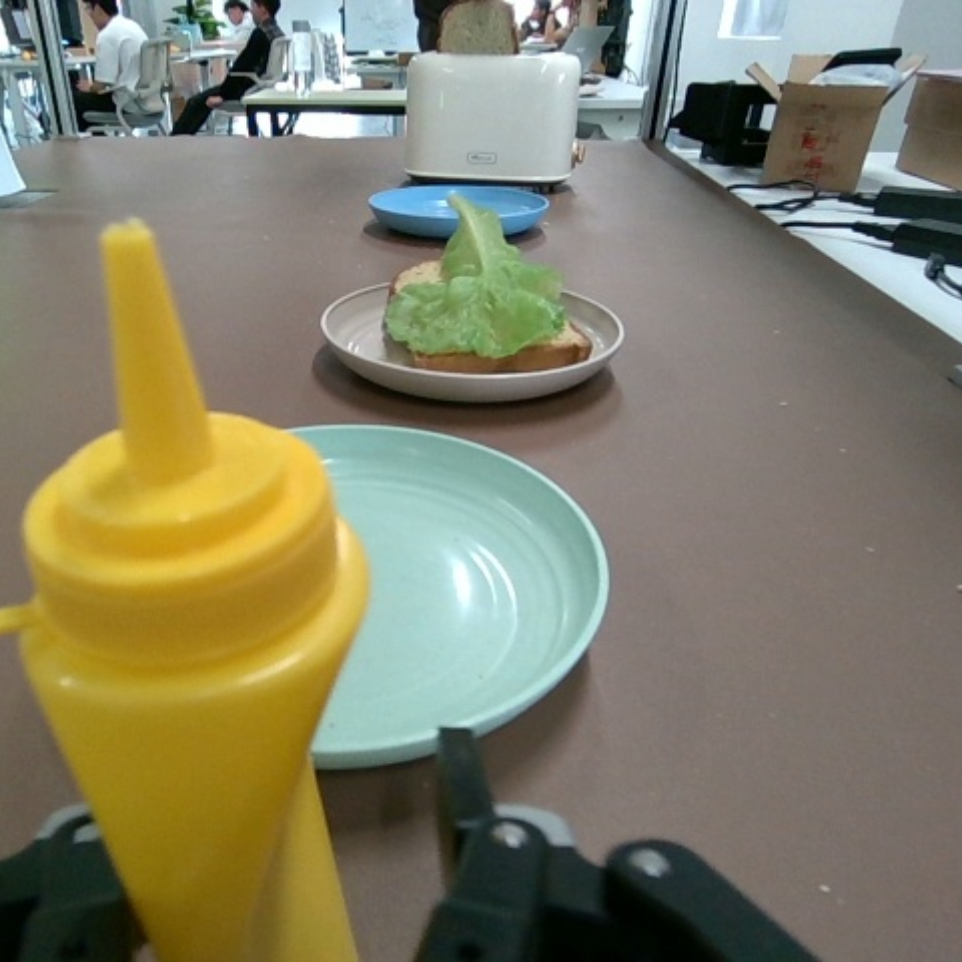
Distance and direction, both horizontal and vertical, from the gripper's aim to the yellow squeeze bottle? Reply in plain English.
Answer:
The alignment correction needed for the yellow squeeze bottle in the gripper's frame is 0.8 centimeters to the left and 6.0 centimeters up.
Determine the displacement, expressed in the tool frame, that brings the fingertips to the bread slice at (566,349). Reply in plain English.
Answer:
In the gripper's frame, the offset from the fingertips to the bread slice at (566,349) is 13.2 centimeters to the right, 10.6 centimeters up and 33.5 centimeters forward.
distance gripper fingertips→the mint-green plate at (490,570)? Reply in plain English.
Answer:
The separation between the fingertips and the mint-green plate measures 16.0 centimeters.
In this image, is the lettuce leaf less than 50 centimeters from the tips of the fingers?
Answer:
yes
